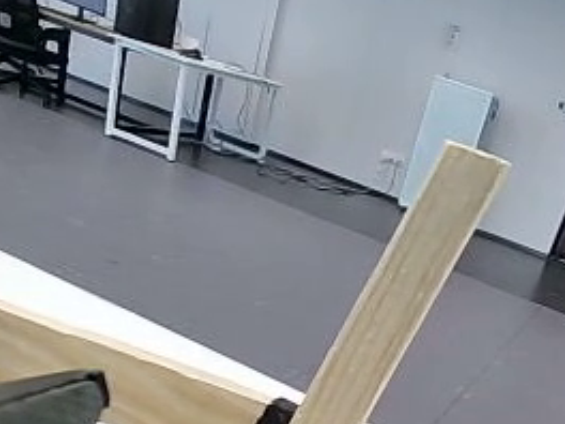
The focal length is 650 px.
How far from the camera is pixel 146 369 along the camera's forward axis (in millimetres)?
200

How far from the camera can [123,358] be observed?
0.660 ft

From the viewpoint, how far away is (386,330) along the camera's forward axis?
0.17 metres

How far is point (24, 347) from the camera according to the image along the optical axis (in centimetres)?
20.9

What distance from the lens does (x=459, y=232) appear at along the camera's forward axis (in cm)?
16.4

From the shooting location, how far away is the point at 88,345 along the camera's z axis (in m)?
0.20
